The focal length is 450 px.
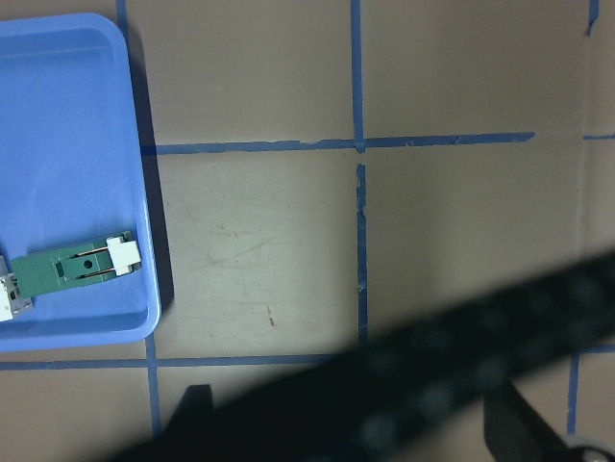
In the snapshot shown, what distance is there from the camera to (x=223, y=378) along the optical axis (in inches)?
20.06

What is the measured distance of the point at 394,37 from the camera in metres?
0.430

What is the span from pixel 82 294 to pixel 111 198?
4.35 inches

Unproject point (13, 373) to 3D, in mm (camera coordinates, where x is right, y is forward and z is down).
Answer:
(-344, 510, 164)

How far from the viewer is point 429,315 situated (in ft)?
1.611

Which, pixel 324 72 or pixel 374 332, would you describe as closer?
pixel 324 72

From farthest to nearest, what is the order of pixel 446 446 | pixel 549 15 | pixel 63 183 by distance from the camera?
pixel 446 446, pixel 63 183, pixel 549 15

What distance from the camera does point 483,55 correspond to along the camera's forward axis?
0.429m

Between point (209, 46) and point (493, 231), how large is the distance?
1.114 ft

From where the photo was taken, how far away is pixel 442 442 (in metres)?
0.519

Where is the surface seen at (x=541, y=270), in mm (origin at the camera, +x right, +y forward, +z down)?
(241, 478, 43)

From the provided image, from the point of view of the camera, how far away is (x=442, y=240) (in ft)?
1.527

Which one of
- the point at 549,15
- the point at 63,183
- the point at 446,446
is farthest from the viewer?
the point at 446,446

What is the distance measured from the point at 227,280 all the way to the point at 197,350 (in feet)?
0.296

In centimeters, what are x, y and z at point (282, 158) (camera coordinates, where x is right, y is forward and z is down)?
(-3.3, 46.1, -7.4)

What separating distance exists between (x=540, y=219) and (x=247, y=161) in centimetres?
30.6

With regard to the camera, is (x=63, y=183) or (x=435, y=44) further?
(x=63, y=183)

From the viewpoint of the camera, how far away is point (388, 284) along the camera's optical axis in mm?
483

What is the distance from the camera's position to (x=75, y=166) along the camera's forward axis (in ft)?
1.525

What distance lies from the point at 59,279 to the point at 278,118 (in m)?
0.273

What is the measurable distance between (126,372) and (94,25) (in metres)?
0.363

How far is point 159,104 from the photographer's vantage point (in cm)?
45.4

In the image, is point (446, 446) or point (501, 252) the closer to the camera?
point (501, 252)
